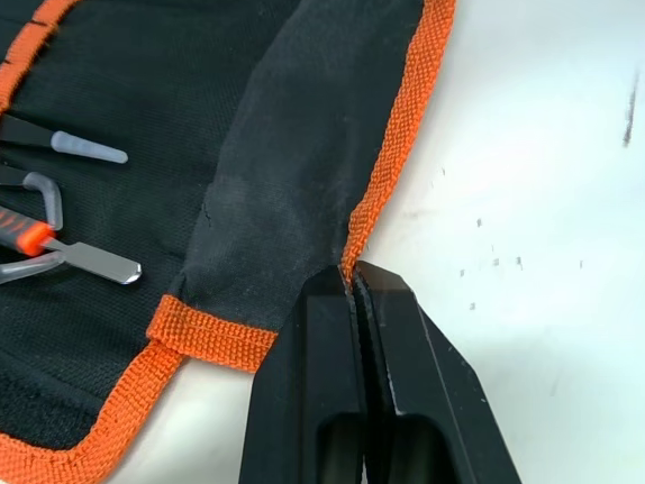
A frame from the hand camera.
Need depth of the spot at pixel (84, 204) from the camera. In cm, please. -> about 13 centimeters
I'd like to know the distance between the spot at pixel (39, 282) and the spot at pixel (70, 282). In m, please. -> about 0.01 meters
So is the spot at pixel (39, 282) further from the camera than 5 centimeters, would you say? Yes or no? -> yes
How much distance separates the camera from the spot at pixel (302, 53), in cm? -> about 12 centimeters
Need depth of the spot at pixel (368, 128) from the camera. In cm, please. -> about 11 centimeters
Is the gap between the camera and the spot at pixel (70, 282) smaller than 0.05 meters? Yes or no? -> no
